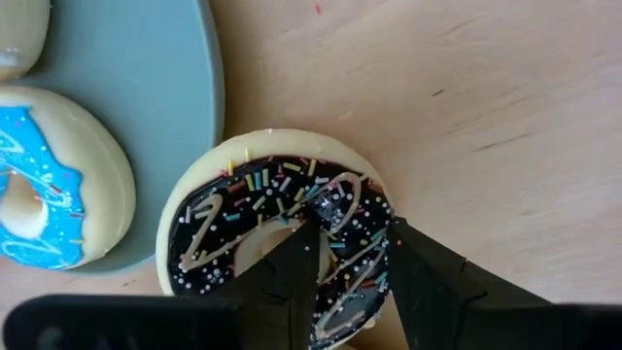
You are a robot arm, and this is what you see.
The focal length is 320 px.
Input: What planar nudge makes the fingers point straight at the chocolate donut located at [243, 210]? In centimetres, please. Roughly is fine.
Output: 3 centimeters left, 2 centimeters up
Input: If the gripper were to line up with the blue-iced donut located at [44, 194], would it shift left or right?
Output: Left
